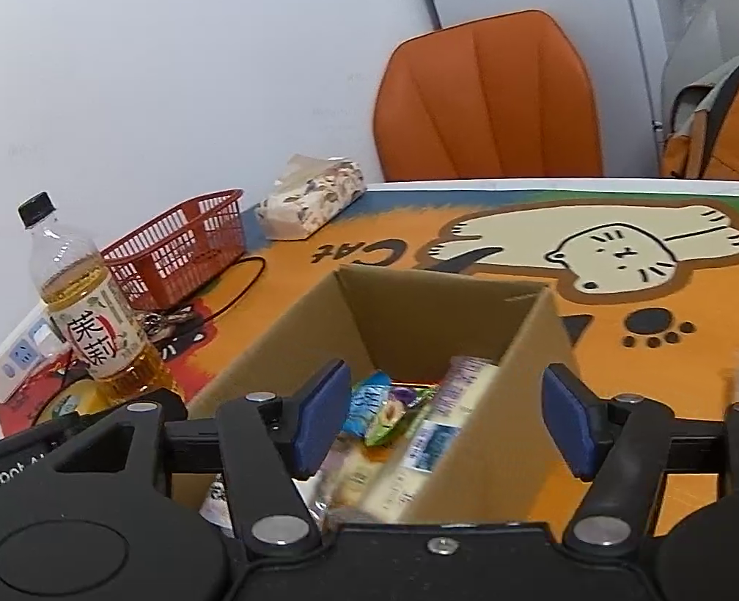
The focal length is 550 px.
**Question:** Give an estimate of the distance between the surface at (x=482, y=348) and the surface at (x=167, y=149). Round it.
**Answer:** Best guess: 71 cm.

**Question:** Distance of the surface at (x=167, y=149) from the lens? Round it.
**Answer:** The depth is 84 cm.

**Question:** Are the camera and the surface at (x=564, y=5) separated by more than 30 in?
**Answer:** Yep

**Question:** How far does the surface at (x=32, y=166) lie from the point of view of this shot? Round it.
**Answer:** The depth is 68 cm.

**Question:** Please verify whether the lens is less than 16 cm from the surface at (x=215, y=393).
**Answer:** Nope

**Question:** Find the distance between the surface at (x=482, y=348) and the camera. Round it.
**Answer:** 32 cm from the camera.

